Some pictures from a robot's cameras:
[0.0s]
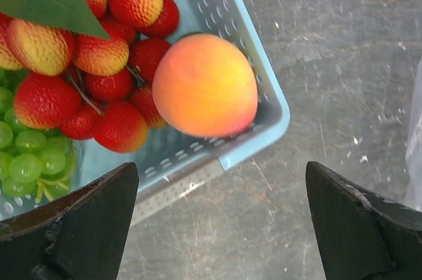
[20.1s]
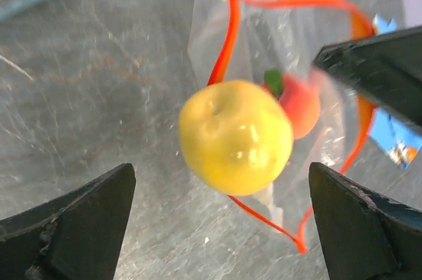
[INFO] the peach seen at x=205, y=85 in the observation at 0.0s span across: 7.3 cm.
